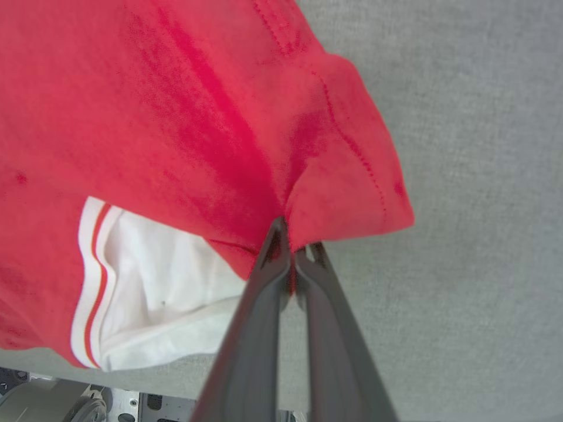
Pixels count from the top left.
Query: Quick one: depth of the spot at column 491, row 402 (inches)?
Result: 7.3 inches, roughly.
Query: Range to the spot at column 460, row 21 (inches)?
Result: Close to 4.8 inches.
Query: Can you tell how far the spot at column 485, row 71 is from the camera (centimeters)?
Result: Looks like 12.7 centimeters.
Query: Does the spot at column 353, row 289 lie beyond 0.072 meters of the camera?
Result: Yes.
